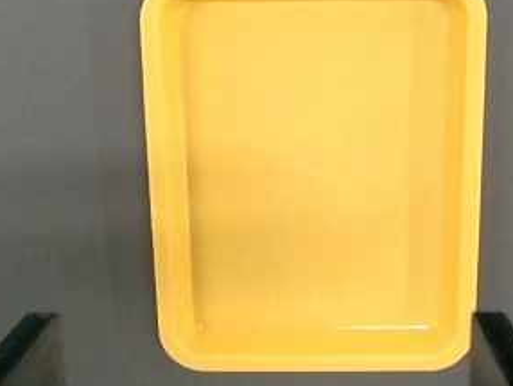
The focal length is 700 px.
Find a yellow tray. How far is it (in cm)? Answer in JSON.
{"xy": [316, 99], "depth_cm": 56.3}
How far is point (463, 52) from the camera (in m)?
0.53
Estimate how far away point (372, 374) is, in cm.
61.2
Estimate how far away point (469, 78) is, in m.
0.53
